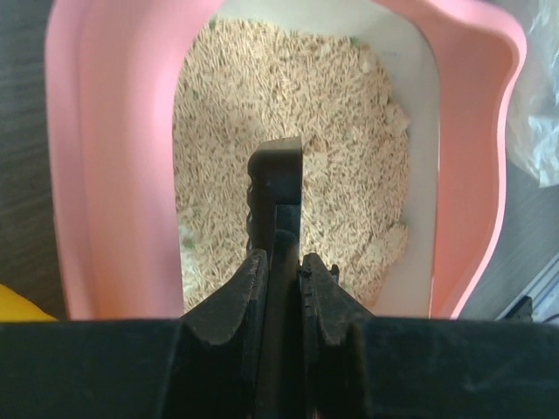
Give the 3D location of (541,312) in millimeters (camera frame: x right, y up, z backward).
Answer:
(511, -200, -714)

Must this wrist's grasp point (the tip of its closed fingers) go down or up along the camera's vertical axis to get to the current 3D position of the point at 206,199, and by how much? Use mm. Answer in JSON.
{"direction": "up", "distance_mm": 26}

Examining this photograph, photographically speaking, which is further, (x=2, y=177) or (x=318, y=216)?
(x=318, y=216)

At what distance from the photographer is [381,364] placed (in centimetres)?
3.2

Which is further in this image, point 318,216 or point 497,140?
point 318,216

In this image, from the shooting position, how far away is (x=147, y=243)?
14.3 centimetres

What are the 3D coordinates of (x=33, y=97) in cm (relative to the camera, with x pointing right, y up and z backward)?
(-14.6, 6.7, -22.6)

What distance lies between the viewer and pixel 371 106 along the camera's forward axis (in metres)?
0.33

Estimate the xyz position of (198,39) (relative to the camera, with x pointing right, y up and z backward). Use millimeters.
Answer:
(-54, 114, -254)

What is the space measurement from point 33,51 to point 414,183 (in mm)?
304

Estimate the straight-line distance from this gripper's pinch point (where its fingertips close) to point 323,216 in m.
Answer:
0.19

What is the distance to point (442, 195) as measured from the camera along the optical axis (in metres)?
0.32

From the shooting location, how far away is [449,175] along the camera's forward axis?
31.0cm

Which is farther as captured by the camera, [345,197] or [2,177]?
[345,197]

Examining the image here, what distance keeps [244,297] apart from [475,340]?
6.8 cm

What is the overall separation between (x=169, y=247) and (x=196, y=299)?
15.8 centimetres

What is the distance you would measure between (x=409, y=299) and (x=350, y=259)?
7.2 centimetres

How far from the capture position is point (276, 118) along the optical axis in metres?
0.31

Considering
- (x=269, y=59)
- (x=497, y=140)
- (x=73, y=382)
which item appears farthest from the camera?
(x=269, y=59)

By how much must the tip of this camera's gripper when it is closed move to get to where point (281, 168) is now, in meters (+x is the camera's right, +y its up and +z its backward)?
(0.000, 0.038, -0.026)

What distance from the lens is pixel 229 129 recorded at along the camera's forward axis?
284 mm

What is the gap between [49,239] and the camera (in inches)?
9.45

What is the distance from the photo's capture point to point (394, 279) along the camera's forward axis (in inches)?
14.57

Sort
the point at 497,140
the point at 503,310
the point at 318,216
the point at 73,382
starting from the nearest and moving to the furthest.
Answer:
1. the point at 73,382
2. the point at 497,140
3. the point at 318,216
4. the point at 503,310

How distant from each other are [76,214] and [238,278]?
4.17 inches

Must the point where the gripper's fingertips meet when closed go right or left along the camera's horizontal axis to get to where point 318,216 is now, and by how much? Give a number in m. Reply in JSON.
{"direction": "right", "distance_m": 0.033}

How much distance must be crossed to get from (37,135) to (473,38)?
0.898 ft
